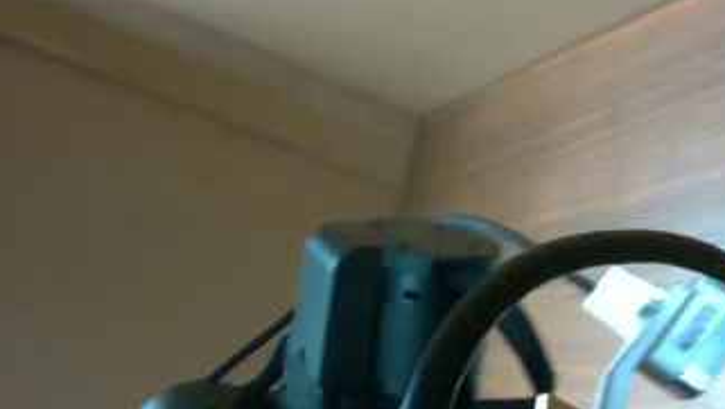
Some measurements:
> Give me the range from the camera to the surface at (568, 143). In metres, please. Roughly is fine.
0.76
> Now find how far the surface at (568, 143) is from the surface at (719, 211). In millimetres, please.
222
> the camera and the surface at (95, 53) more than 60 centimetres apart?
Yes.
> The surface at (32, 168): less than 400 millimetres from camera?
No.
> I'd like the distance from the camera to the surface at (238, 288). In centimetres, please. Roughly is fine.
96
